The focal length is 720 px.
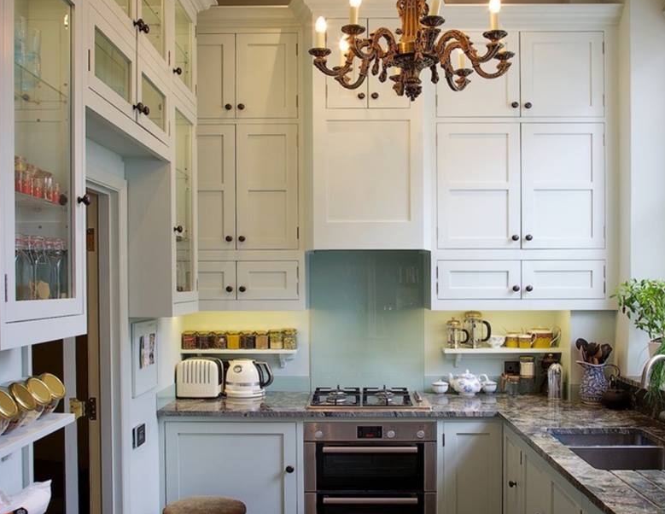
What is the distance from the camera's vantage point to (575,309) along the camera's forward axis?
3.86 meters

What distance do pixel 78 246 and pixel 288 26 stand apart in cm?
236

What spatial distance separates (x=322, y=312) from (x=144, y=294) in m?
1.27

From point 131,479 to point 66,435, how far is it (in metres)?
0.55

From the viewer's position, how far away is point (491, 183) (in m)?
3.84

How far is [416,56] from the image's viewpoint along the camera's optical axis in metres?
2.26

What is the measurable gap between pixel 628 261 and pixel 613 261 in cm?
13

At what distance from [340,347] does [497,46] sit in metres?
2.36

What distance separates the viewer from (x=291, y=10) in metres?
3.85

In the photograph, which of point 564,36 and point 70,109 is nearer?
point 70,109

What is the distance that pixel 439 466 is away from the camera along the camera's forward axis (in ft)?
11.9

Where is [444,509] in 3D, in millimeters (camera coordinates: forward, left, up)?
(3631, -557, -1258)

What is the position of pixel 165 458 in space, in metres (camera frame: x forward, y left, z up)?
(3.64, 0.85, -1.02)

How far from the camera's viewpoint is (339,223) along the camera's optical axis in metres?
3.76

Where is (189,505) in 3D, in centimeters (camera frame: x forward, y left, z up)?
(331, 66, -114)

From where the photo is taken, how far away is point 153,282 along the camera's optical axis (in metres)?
3.22

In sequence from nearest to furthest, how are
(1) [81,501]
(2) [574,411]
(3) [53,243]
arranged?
(3) [53,243]
(1) [81,501]
(2) [574,411]

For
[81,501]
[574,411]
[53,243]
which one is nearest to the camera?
[53,243]

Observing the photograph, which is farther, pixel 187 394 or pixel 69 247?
pixel 187 394

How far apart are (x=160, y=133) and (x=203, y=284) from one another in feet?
3.77

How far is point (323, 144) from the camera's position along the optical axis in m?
3.76

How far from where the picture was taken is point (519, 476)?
10.8 feet
